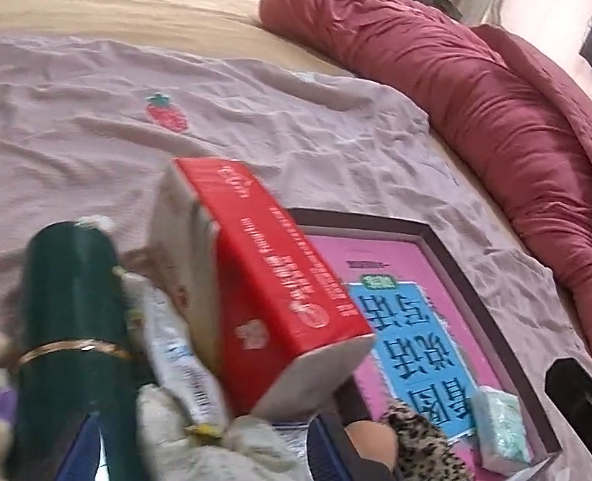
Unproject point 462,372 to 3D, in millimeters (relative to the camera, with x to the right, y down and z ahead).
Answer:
(169, 123, 398)

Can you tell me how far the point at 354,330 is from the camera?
0.807 feet

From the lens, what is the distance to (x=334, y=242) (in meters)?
0.444

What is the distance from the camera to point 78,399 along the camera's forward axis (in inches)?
6.69

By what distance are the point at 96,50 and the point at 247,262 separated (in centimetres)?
49.5

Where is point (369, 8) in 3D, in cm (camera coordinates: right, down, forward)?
(22.5, -62.9, 106.2)

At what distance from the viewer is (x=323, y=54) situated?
114.1cm

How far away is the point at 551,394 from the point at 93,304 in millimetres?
229

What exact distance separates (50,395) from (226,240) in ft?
0.447

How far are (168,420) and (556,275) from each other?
2.436ft

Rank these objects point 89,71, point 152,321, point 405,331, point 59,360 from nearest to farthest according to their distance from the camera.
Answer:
point 59,360 → point 152,321 → point 405,331 → point 89,71

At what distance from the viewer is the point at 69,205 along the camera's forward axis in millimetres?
343

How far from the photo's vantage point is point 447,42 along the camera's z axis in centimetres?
101.5

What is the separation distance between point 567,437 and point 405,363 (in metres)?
0.268

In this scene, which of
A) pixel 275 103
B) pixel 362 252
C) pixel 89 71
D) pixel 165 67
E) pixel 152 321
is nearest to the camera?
pixel 152 321

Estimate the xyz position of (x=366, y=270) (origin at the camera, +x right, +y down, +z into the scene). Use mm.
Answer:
(72, 29, 440)

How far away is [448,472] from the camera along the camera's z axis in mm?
257

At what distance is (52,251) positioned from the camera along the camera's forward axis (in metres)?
0.228

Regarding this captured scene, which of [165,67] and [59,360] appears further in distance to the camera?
[165,67]

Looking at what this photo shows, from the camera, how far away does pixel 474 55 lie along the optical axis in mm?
946

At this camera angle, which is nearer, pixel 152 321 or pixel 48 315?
pixel 48 315

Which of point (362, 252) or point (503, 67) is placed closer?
point (362, 252)
